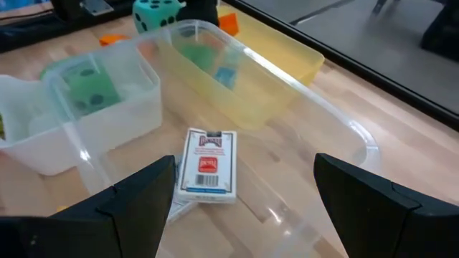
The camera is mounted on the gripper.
Q1. how much further does the gripper need to advance to be level with the card pack @ [207, 166]
(in metres) Answer in JSON.
A1. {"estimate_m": 0.150}

Q2. distance left right from fingers to the card pack @ [207, 166], in metres? Answer in JSON. Count left as positive.
A2. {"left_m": 0.036}

